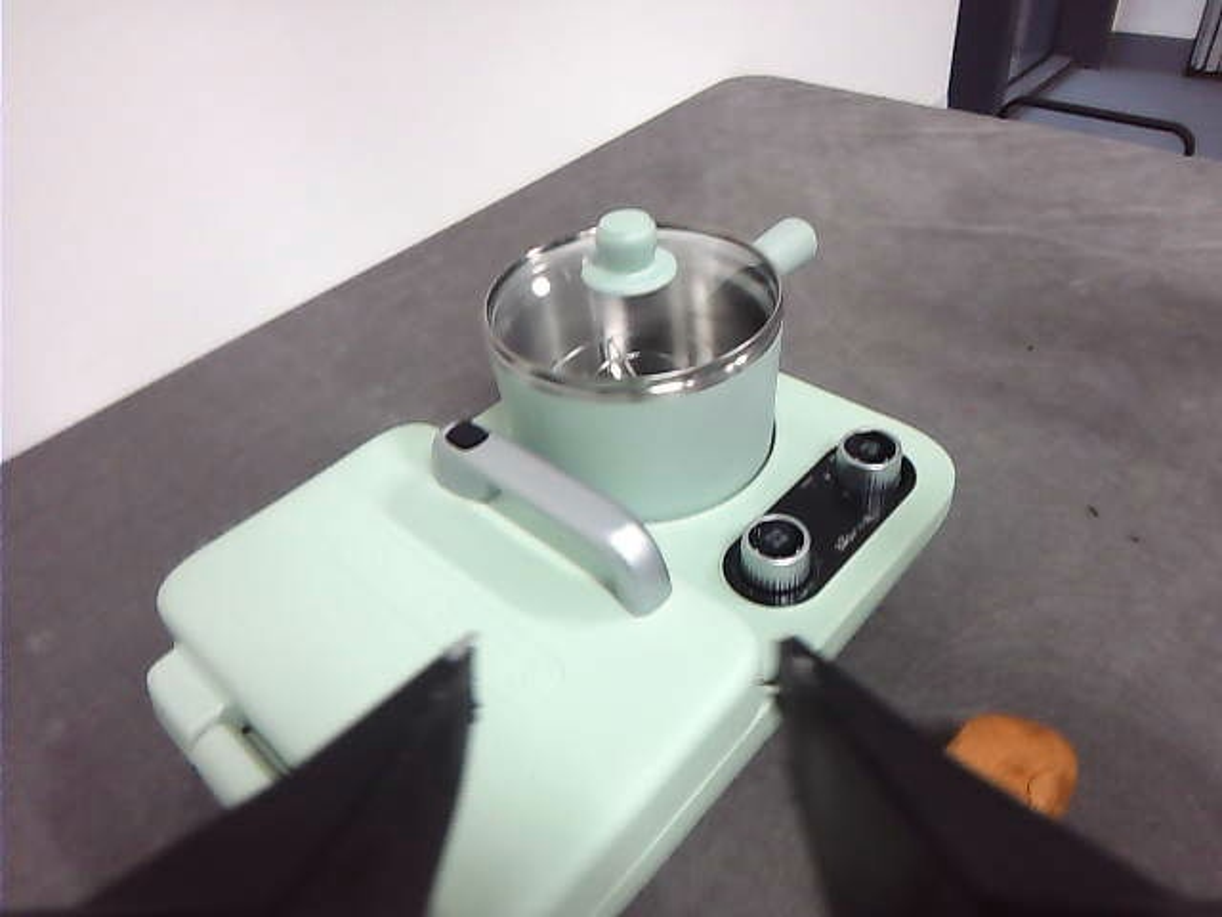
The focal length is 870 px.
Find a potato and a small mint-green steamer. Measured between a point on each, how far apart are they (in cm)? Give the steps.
Potato: pixel (1012, 757), depth ≈ 37.6 cm
Small mint-green steamer: pixel (642, 411), depth ≈ 40.7 cm
Gap across the image ≈ 21.9 cm
Depth gap = 40.7 − 37.6 = 3.1 cm
Distance = √(gap across the image² + depth gap²) = √(21.9² + 3.1²) = 22.1 cm
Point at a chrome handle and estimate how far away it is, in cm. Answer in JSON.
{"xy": [552, 512], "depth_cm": 37.6}
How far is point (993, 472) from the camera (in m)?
0.543
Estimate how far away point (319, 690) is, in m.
0.360
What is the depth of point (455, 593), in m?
0.391
